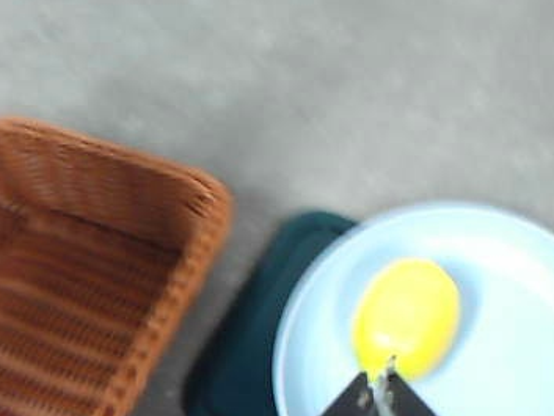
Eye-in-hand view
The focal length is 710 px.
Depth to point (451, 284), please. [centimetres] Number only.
38.3
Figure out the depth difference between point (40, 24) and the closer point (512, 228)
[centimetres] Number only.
22.5
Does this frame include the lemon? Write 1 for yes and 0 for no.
1
